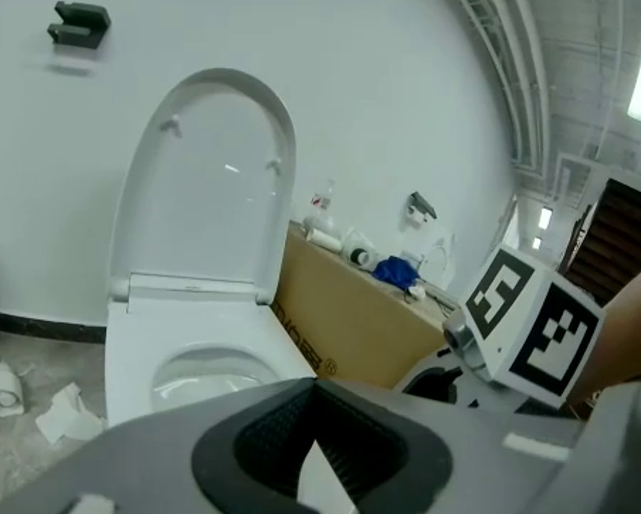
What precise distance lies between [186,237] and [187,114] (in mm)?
267

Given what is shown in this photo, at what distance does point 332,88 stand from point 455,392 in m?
0.994

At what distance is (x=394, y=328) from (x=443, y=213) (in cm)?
155.9

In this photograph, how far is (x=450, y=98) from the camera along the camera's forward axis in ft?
3.804

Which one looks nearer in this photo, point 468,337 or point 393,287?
point 468,337

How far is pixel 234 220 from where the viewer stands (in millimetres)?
496

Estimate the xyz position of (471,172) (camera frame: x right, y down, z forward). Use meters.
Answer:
(1.331, -0.769, 1.639)

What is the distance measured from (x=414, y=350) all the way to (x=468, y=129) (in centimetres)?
191.6

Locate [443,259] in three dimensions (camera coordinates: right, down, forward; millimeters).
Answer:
(779, 4, 1264)

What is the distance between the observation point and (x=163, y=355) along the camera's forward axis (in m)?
0.283

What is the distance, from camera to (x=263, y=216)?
538 millimetres

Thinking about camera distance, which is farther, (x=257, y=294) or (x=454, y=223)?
(x=454, y=223)

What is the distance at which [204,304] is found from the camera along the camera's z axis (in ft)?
1.447

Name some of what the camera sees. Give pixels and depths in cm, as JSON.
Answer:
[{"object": "toilet seat", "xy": [207, 183], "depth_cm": 43.9}]

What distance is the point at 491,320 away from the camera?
10.8cm

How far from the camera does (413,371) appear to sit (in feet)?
0.628

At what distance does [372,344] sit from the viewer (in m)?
0.353

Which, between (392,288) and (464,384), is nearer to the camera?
(464,384)
